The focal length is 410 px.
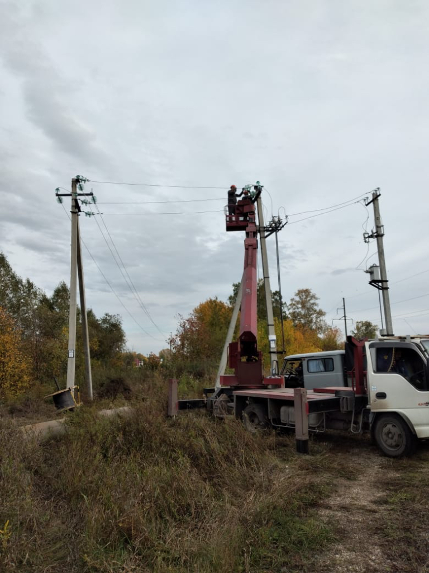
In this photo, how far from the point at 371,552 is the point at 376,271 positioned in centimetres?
1746

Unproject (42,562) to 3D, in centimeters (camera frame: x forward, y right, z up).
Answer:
(365, -154, -246)

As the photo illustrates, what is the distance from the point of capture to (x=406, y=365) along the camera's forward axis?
783cm

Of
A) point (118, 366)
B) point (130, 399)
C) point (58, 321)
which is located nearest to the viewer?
point (130, 399)

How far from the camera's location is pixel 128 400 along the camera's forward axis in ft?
53.9

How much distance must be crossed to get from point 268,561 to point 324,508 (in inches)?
58.7

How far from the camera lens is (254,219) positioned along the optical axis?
13773 mm

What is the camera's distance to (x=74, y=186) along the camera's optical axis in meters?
17.8

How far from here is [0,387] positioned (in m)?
18.2

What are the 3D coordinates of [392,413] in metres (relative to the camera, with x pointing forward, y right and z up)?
(7.51, 3.28, -2.33)

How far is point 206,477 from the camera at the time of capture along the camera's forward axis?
600 cm

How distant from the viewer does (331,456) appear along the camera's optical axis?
7.57 meters

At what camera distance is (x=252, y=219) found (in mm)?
13742

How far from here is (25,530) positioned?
408 cm

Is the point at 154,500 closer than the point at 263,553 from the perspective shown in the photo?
No

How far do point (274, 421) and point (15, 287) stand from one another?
1439 inches

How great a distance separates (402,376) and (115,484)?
5353 mm

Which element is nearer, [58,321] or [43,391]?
[43,391]

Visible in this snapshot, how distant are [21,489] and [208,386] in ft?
51.7

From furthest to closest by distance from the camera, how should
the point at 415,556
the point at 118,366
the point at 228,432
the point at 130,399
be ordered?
the point at 118,366, the point at 130,399, the point at 228,432, the point at 415,556

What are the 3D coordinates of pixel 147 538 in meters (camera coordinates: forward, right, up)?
(4.11, -0.68, -2.52)

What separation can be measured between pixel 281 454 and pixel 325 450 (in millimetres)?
960
